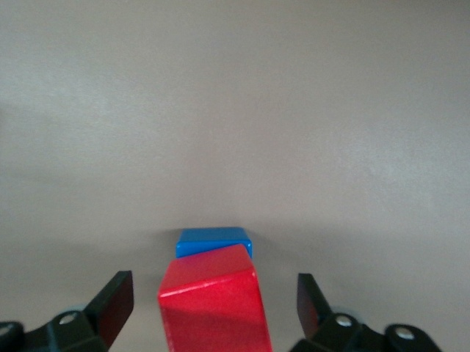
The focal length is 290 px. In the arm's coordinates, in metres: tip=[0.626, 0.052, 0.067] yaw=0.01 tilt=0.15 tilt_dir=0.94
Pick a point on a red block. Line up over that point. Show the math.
Red block: at (209, 296)
Going straight down, the gripper lands at: (218, 280)
Gap right in the image ≈ -0.005 m
Gap up in the image ≈ 0.001 m
Image right, in the arm's axes = (cos(yaw), sin(yaw)) = (cos(0.01), sin(0.01)) = (1.000, 0.010)
Image up, in the arm's axes = (-sin(yaw), cos(yaw)) = (-0.010, 1.000)
Move = gap right · image right + gap up · image up = -0.005 · (1.000, 0.010) + 0.001 · (-0.010, 1.000) = (-0.005, 0.001) m
Goal = tip + move = (0.626, 0.052) + (-0.005, 0.001) = (0.621, 0.053) m
Length of the move = √((-0.005)² + 0.001²) = 0.005 m
Lined up to begin with (within 0.02 m)? 0.005 < 0.02, so yes
